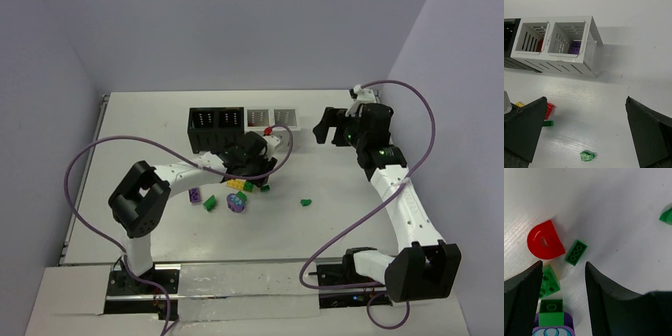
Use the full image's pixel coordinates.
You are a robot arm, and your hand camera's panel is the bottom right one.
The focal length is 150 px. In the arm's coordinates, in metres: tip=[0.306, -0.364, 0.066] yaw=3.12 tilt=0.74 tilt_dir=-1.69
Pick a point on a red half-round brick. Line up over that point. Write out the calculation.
Red half-round brick: pixel (545, 240)
Spot straight below the gripper: (561, 254)
Gap right in the picture ≈ -0.021 m
Gap up in the picture ≈ 0.018 m
Picture right, in the arm's axes = (cos(yaw), sin(yaw)) = (cos(3.12), sin(3.12)) = (-1.000, 0.022)
Picture up, in the arm's axes = (-sin(yaw), cos(yaw)) = (-0.022, -1.000)
Move = gap right * picture right + gap up * picture up = -0.021 * (-1.000, 0.022) + 0.018 * (-0.022, -1.000) = (0.021, -0.018) m
Goal = tip + move = (0.306, -0.364) + (0.021, -0.018) = (0.327, -0.382) m
Length of the move = sqrt(0.021^2 + (-0.018)^2) = 0.028 m
Lined up to begin with (within 0.02 m)? 0.028 >= 0.02, so no
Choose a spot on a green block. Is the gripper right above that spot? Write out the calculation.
Green block: pixel (551, 311)
Spot straight below the gripper: (561, 254)
Gap right in the picture ≈ -0.014 m
Gap up in the picture ≈ -0.072 m
Picture right, in the arm's axes = (cos(yaw), sin(yaw)) = (cos(3.12), sin(3.12)) = (-1.000, 0.022)
Picture up, in the arm's axes = (-sin(yaw), cos(yaw)) = (-0.022, -1.000)
Move = gap right * picture right + gap up * picture up = -0.014 * (-1.000, 0.022) + (-0.072) * (-0.022, -1.000) = (0.016, 0.072) m
Goal = tip + move = (0.306, -0.364) + (0.016, 0.072) = (0.322, -0.292) m
Length of the move = sqrt(0.016^2 + 0.072^2) = 0.074 m
Lined up (within 0.02 m)? 0.074 >= 0.02, so no
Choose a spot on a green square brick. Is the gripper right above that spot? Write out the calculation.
Green square brick: pixel (549, 283)
Spot straight below the gripper: (561, 254)
Gap right in the picture ≈ -0.015 m
Gap up in the picture ≈ -0.032 m
Picture right, in the arm's axes = (cos(yaw), sin(yaw)) = (cos(3.12), sin(3.12)) = (-1.000, 0.022)
Picture up, in the arm's axes = (-sin(yaw), cos(yaw)) = (-0.022, -1.000)
Move = gap right * picture right + gap up * picture up = -0.015 * (-1.000, 0.022) + (-0.032) * (-0.022, -1.000) = (0.016, 0.032) m
Goal = tip + move = (0.306, -0.364) + (0.016, 0.032) = (0.322, -0.332) m
Length of the move = sqrt(0.016^2 + 0.032^2) = 0.036 m
Lined up (within 0.02 m)? 0.036 >= 0.02, so no
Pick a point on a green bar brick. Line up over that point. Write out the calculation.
Green bar brick: pixel (576, 252)
Spot straight below the gripper: (561, 254)
Gap right in the picture ≈ 0.019 m
Gap up in the picture ≈ 0.001 m
Picture right, in the arm's axes = (cos(yaw), sin(yaw)) = (cos(3.12), sin(3.12)) = (-1.000, 0.022)
Picture up, in the arm's axes = (-sin(yaw), cos(yaw)) = (-0.022, -1.000)
Move = gap right * picture right + gap up * picture up = 0.019 * (-1.000, 0.022) + 0.001 * (-0.022, -1.000) = (-0.019, -0.001) m
Goal = tip + move = (0.306, -0.364) + (-0.019, -0.001) = (0.287, -0.365) m
Length of the move = sqrt((-0.019)^2 + (-0.001)^2) = 0.019 m
Lined up to begin with (within 0.02 m)? 0.019 < 0.02, so yes
